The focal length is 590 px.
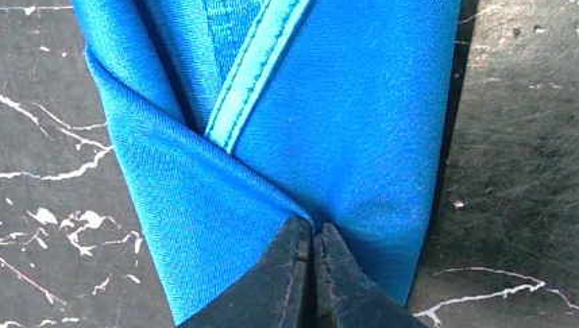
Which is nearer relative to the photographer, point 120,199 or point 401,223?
point 401,223

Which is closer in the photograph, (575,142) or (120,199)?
(575,142)

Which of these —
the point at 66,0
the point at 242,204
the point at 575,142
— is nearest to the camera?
the point at 575,142

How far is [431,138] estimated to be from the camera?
12.6 cm

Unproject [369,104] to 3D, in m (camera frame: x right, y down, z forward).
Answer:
(0.018, -0.013, 0.126)

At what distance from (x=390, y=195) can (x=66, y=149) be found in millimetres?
114

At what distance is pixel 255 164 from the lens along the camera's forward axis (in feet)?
0.459

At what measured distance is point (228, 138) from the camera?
5.52 inches

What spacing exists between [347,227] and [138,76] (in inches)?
2.46

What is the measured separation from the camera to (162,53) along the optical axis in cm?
14.6

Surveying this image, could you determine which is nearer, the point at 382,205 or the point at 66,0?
the point at 382,205

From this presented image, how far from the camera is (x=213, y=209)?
0.145m

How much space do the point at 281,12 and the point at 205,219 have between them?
0.176ft

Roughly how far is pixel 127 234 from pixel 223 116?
2.79 inches

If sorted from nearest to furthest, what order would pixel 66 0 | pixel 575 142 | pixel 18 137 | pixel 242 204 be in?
pixel 575 142 < pixel 242 204 < pixel 66 0 < pixel 18 137

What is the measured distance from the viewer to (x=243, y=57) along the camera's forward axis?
13.4cm

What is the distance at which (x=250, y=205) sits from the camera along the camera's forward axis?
0.467ft

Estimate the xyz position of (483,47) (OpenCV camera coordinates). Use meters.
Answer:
(0.043, -0.026, 0.126)

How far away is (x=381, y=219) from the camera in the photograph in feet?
0.440

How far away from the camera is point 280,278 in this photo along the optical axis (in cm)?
10.3

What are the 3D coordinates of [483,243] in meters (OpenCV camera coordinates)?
(0.047, 0.019, 0.137)

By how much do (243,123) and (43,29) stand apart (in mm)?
87

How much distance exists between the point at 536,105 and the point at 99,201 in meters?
0.136
